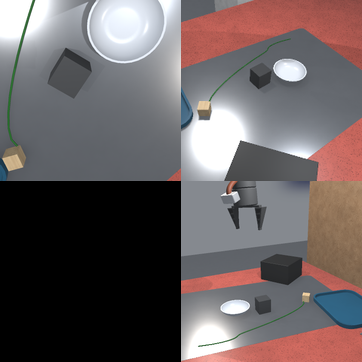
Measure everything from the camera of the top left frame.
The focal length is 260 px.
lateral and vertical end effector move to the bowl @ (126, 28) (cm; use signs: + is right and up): [8, 2]
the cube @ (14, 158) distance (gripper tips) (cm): 35
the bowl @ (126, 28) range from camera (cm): 37
